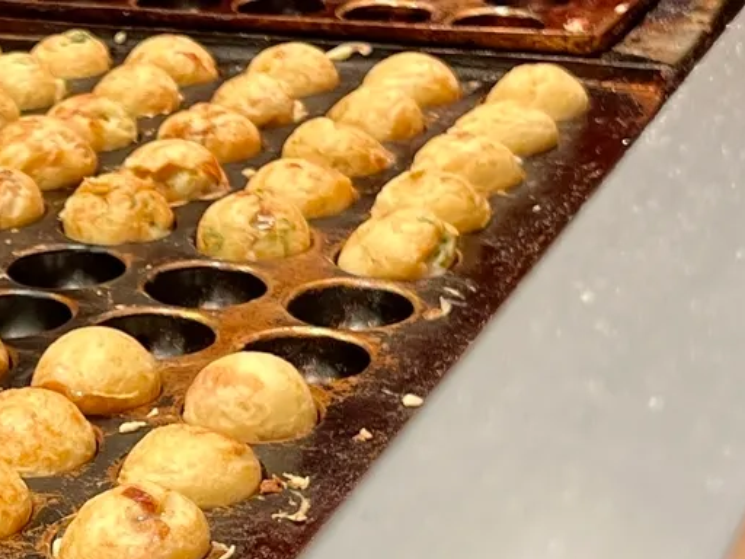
Can you estimate how long the empty mold cavity at (349, 306) is (meters)?
Answer: Roughly 0.039 meters.
Tell me the distance from the viewpoint to the empty mold cavity at (349, 306). I need it in meters.
Answer: Roughly 0.847 meters.
